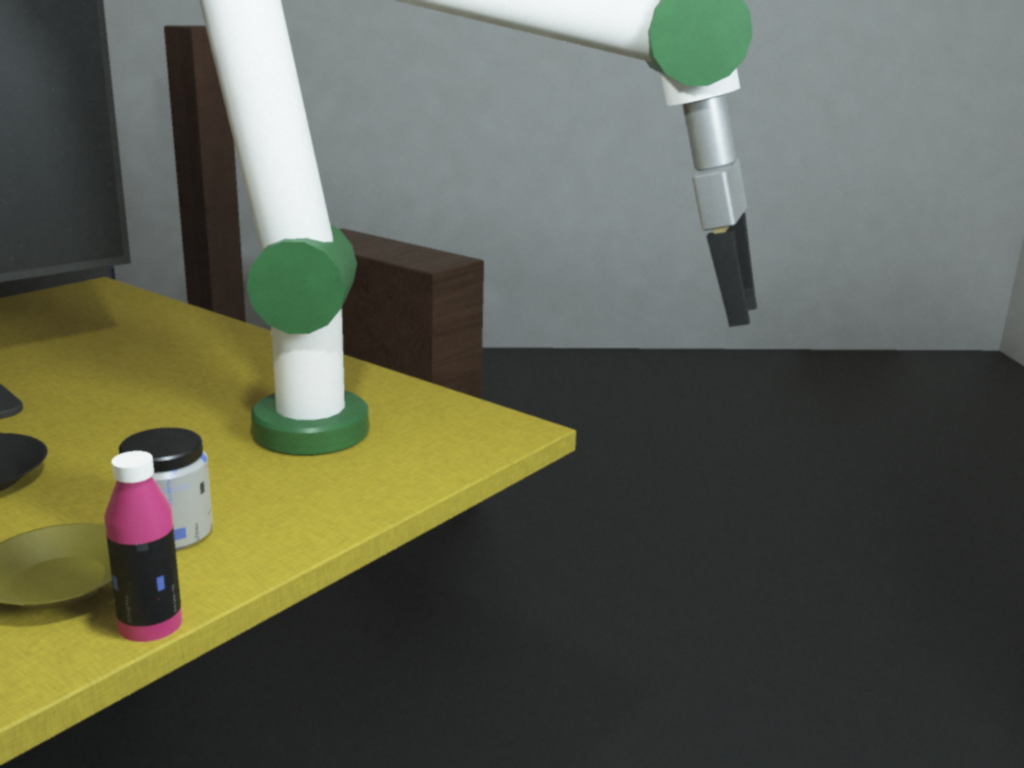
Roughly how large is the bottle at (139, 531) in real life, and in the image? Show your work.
Real size ≈ 15.9 cm
Edge pixels: (131, 452), (151, 640)
Apparent size = √((151 − 131)² + (640 − 452)²) = 189 px
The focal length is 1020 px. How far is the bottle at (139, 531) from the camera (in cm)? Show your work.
Distance from the camera = focal length × real size / apparent size = 1020 × 15.9 / 189 = 85.8 cm
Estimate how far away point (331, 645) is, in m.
2.142
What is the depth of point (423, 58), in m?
3.577
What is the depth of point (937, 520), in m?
2.750
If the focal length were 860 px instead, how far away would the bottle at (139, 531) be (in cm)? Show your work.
Distance from the camera = focal length × real size / apparent size = 860 × 15.9 / 189 = 72.3 cm
